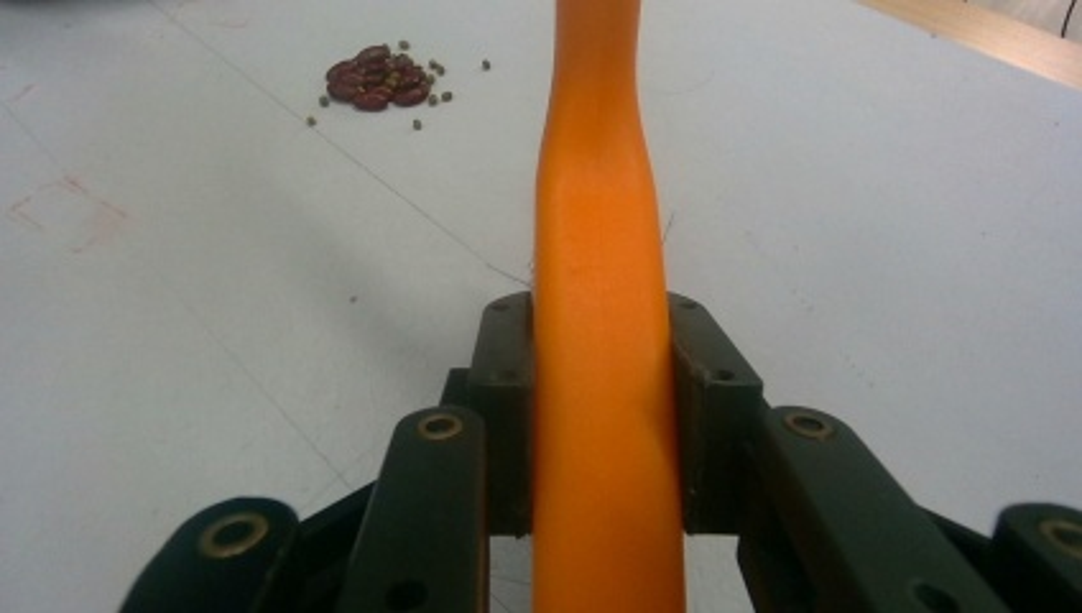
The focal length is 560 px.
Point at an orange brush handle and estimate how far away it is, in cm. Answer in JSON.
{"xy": [606, 489], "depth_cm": 7.9}
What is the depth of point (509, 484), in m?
0.079
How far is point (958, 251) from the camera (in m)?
0.235
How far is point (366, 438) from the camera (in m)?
0.184
